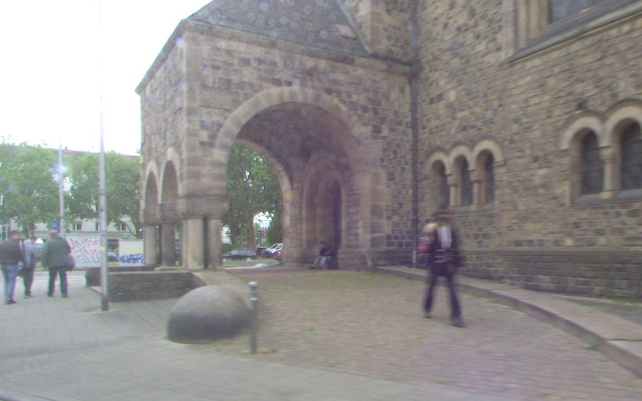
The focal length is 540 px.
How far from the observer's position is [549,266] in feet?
39.8

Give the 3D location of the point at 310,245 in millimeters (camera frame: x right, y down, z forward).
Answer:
(-372, 1657, 20872)

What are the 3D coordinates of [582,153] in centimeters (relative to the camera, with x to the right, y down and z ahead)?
(614, -109, 1212)

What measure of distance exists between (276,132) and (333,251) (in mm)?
4626

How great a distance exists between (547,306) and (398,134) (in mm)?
9628

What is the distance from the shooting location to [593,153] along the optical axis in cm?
1192

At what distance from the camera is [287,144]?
20.7 m

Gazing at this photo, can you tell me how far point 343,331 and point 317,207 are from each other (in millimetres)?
12774

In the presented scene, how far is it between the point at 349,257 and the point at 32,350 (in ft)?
35.3

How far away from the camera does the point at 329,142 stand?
60.0 ft

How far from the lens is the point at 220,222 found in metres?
14.6

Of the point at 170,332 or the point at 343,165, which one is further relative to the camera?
the point at 343,165

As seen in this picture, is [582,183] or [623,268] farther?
[582,183]

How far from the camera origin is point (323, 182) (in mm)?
20511

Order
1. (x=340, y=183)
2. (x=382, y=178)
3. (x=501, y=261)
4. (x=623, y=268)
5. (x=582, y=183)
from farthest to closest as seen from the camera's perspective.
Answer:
(x=340, y=183)
(x=382, y=178)
(x=501, y=261)
(x=582, y=183)
(x=623, y=268)

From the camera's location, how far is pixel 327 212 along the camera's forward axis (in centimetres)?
2080

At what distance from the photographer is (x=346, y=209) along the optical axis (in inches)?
707

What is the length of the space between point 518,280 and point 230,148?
8177 millimetres

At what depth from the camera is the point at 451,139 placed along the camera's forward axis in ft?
52.0

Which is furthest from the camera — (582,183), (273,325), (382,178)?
(382,178)

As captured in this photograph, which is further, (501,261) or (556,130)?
(501,261)

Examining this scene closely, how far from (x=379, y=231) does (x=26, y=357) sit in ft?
35.1

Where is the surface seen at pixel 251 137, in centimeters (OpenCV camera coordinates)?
(-257, -229, 2140)
